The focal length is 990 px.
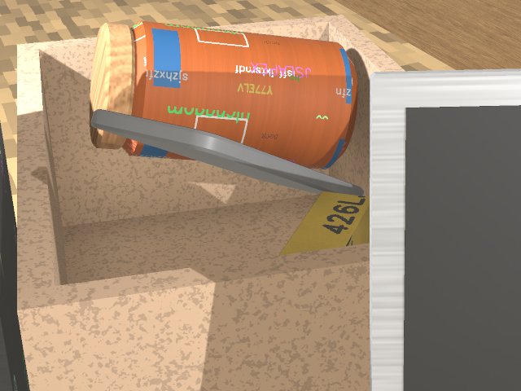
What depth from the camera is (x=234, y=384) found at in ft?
1.146

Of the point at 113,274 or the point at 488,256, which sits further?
the point at 113,274

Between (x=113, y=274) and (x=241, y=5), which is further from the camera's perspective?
(x=241, y=5)

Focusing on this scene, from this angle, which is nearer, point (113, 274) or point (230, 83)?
point (230, 83)

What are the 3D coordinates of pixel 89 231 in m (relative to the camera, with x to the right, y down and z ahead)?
(-0.107, 0.023, 0.617)

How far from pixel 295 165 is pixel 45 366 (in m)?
0.166

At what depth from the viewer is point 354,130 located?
0.580 m

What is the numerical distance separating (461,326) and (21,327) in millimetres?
142

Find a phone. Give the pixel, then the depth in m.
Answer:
[220, 152], 0.402 m

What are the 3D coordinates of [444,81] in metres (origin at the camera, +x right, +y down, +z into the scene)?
(0.049, -0.030, 0.262)

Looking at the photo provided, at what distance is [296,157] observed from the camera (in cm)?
54.0

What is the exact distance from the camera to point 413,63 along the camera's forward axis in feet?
2.956

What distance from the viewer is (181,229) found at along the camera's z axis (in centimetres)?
61.7

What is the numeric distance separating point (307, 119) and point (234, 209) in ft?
0.432

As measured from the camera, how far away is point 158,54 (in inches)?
19.78

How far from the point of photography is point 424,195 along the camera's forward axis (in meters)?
0.269

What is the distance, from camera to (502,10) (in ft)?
12.248

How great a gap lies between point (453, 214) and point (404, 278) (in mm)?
23
